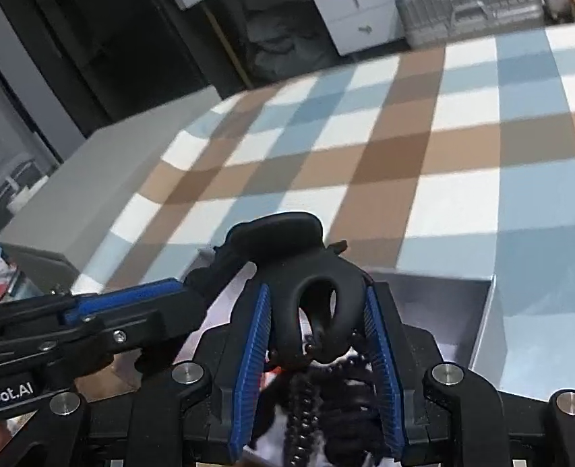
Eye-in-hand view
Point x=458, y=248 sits ten inches from the camera.
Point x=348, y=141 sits sixteen inches from the camera.
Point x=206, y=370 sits three inches from the camera.
